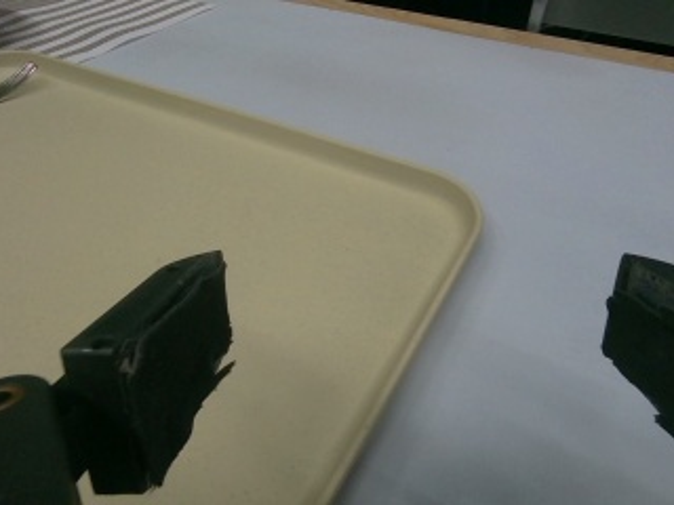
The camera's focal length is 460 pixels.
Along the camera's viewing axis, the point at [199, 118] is 0.283 meters out.
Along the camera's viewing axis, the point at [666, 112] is 0.282 meters out.
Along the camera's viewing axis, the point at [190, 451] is 0.143 meters out.
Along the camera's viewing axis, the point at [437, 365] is 0.160 meters out.
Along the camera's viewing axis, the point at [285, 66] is 0.352 meters out.
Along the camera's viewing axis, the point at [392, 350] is 0.164 meters out.
